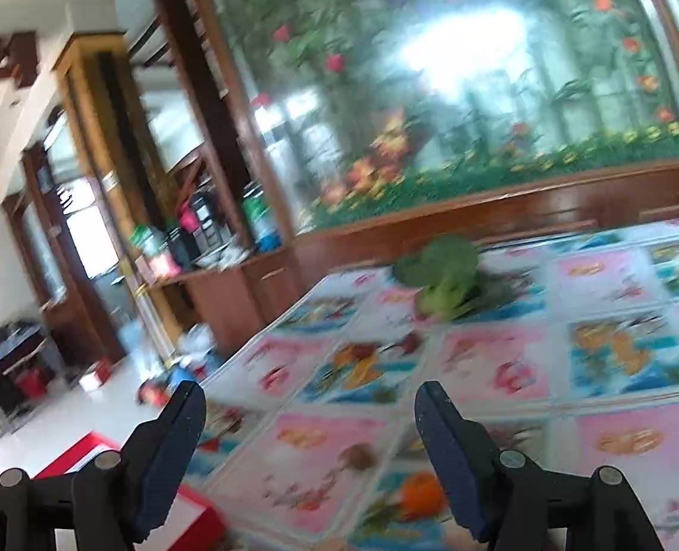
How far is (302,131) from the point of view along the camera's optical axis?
1445mm

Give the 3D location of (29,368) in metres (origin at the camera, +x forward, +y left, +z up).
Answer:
(2.777, 3.282, -0.969)

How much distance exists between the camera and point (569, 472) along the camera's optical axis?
187 millimetres

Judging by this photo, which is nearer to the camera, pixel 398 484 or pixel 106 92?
pixel 398 484

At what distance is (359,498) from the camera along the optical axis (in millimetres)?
237

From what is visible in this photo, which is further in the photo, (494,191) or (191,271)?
(191,271)

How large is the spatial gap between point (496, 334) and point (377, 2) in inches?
51.55

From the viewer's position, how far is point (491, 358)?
34.6 cm

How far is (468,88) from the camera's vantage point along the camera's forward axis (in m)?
1.131

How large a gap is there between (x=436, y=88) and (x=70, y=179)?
478.5cm

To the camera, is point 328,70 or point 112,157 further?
point 112,157

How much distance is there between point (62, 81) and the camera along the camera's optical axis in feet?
5.720

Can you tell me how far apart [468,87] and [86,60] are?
7.370 feet

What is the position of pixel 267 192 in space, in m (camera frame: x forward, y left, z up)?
(1.538, 0.307, 0.359)

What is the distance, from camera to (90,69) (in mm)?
1671

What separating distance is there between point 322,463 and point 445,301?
0.249 meters

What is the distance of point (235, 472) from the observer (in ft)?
0.984
